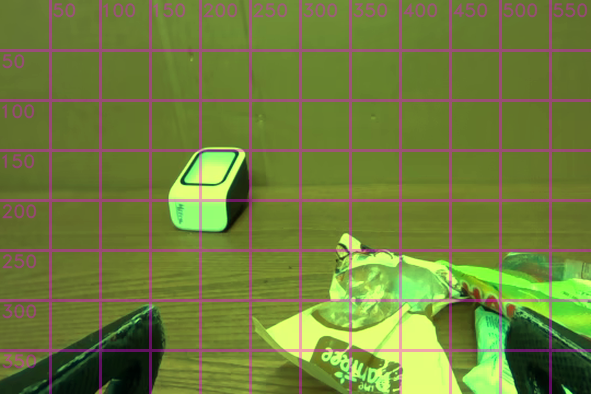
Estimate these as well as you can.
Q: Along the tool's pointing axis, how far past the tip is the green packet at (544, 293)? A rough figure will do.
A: approximately 14 centimeters
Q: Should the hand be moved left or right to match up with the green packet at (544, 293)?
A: right
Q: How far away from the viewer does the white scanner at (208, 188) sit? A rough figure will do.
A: approximately 50 centimeters
